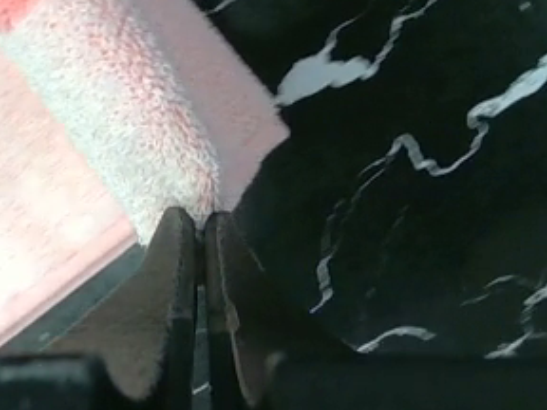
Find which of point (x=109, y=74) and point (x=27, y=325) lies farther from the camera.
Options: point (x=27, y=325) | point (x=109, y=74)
point (x=27, y=325)
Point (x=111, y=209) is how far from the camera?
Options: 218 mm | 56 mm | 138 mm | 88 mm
218 mm
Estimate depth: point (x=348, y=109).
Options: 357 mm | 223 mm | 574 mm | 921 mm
223 mm
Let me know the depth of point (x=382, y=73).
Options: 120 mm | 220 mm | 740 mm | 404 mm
220 mm
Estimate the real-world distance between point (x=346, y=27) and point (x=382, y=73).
17 mm.
